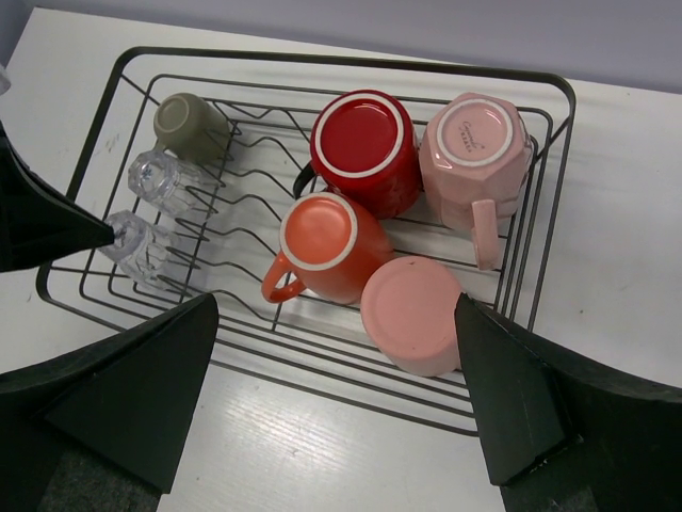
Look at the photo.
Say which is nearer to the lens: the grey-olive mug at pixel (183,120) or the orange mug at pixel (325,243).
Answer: The orange mug.
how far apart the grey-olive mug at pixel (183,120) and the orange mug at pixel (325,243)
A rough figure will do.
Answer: 22 cm.
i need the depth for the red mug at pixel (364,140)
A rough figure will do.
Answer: 32 cm.
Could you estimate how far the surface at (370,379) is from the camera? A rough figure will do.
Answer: 39 cm.
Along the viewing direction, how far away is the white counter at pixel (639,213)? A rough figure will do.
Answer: 36 cm.
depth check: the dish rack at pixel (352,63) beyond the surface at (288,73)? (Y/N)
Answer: N.
